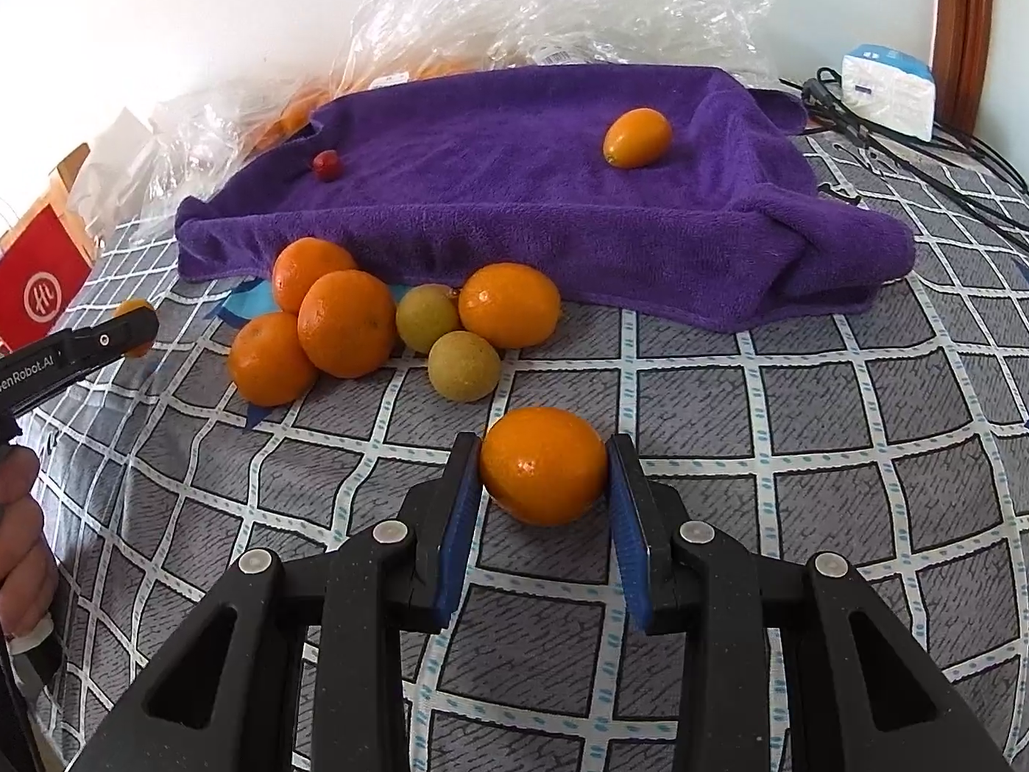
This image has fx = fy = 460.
<question>If the oval orange fruit at x=507, y=303 and the small orange fruit at x=544, y=462 swapped places, would the oval orange fruit at x=507, y=303 end up closer to the camera than it is now?</question>
<answer>yes</answer>
<question>To slide the small red fruit at x=327, y=167 until it touches the small orange fruit at x=544, y=462, which way, left or right, must the small red fruit at x=327, y=167 be pushed as seen in the image?</question>
<answer>right</answer>
<question>Is the sign of range_to(the small orange fruit at x=544, y=462) minus range_to(the oval orange fruit at x=507, y=303) negative or positive?</question>
<answer>negative</answer>
<question>To push the oval orange fruit at x=507, y=303 closer to the small red fruit at x=327, y=167, which way in the camera image should the gripper shove it, left or right?</question>
<answer>left</answer>
